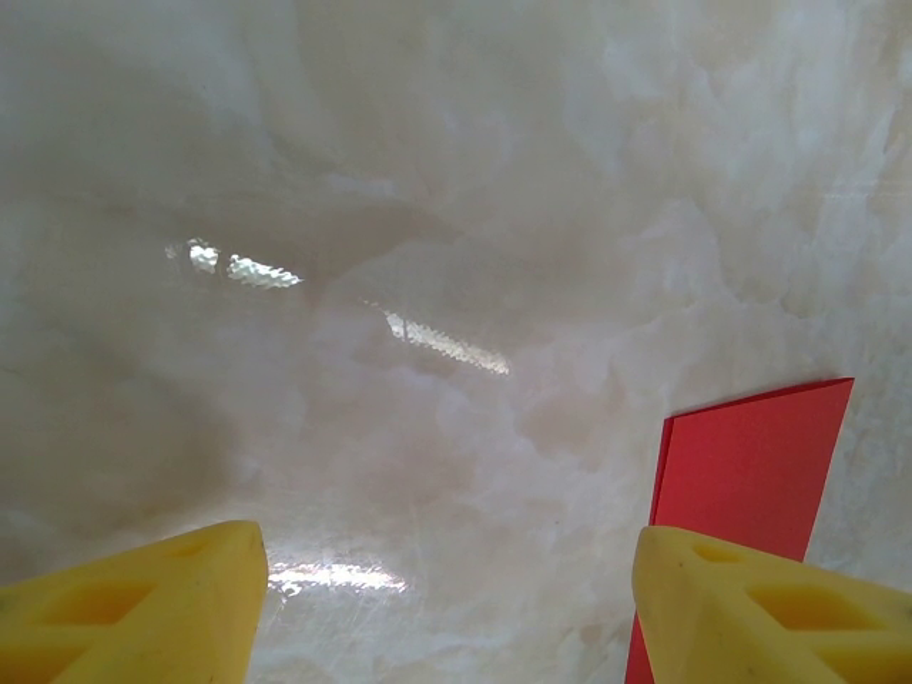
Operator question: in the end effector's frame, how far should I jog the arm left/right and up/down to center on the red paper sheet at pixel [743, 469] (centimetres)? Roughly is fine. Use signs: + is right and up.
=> (+10, -5)
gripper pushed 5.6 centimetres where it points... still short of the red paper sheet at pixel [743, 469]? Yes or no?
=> Yes.
